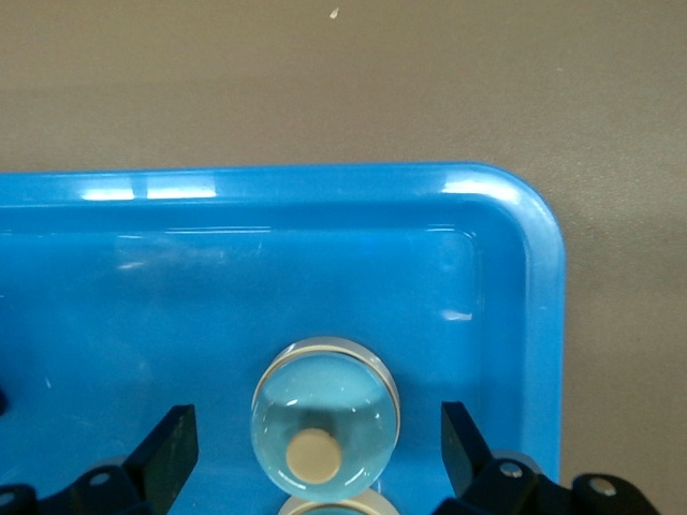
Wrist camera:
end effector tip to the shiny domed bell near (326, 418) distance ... 1.3 cm.
